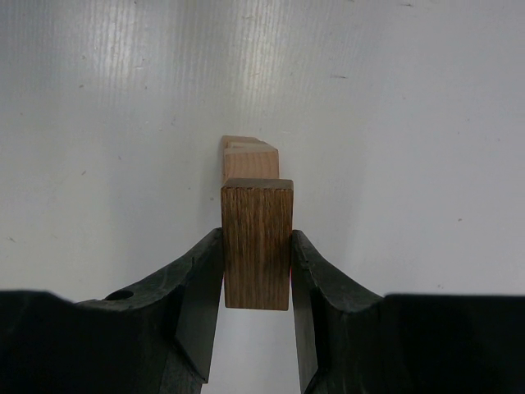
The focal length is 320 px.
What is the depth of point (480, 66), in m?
0.312
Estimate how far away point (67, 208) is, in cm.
28.4
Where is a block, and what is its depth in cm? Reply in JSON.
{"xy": [256, 205], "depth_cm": 12.9}
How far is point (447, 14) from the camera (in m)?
0.294
